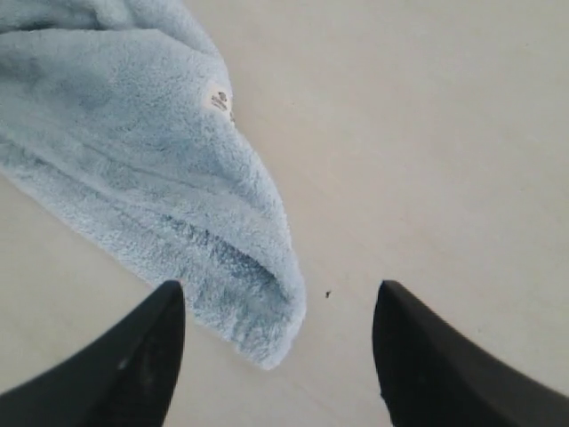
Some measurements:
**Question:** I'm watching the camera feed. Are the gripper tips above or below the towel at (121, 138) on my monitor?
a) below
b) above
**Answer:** a

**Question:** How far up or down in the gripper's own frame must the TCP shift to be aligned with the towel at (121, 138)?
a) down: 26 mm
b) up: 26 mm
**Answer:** b

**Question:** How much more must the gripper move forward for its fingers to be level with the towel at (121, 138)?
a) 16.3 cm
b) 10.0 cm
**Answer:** b

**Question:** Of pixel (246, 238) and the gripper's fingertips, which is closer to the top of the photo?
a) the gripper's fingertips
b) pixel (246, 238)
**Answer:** b

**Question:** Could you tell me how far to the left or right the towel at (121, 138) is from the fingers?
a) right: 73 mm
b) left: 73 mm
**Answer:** b

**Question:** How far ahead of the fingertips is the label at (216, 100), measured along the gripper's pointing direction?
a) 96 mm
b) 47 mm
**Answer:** a

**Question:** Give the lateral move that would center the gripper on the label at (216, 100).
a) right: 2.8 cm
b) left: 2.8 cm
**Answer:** b

